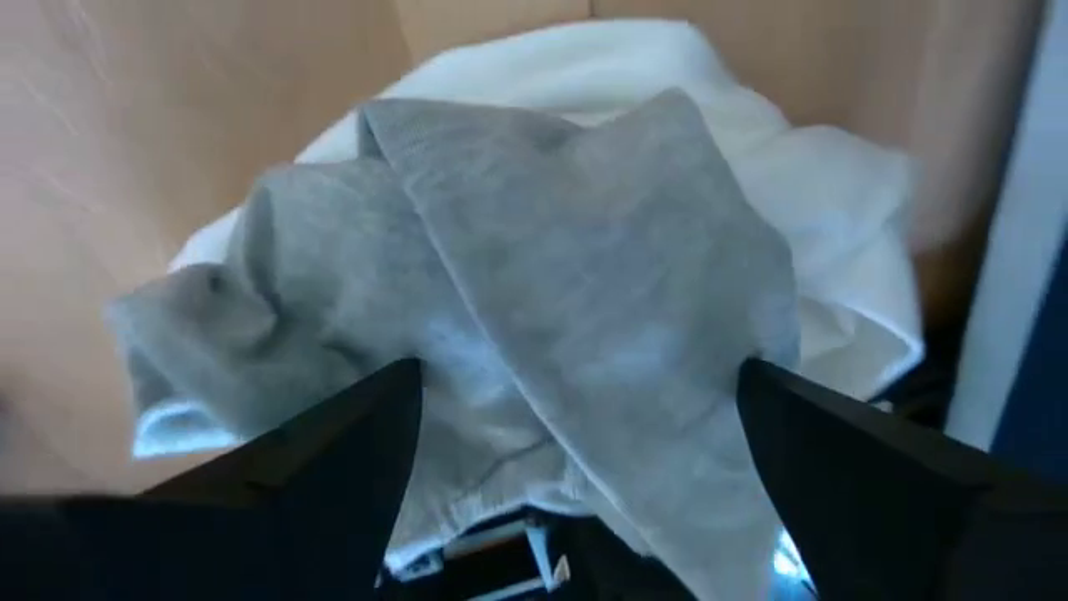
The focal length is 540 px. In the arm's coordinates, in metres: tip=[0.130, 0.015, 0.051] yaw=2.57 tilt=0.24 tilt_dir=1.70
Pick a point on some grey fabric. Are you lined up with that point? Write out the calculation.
Grey fabric: pixel (499, 334)
Where the gripper would land: (583, 392)
Offset right in the image ≈ -0.016 m
Offset up in the image ≈ 0.018 m
Image right, in the arm's axes = (cos(yaw), sin(yaw)) = (cos(2.57), sin(2.57)) = (-0.841, 0.541)
Image up, in the arm's axes = (-sin(yaw), cos(yaw)) = (-0.541, -0.841)
Move = offset right × image right + offset up × image up = -0.016 × (-0.841, 0.541) + 0.018 × (-0.541, -0.841) = (0.004, -0.024) m
New position = tip + move = (0.130, 0.015) + (0.004, -0.024) = (0.134, -0.009) m
Length of the move = √(0.004² + (-0.024)²) = 0.024 m
Lined up (within 0.02 m)? 0.024 ≥ 0.02, so no
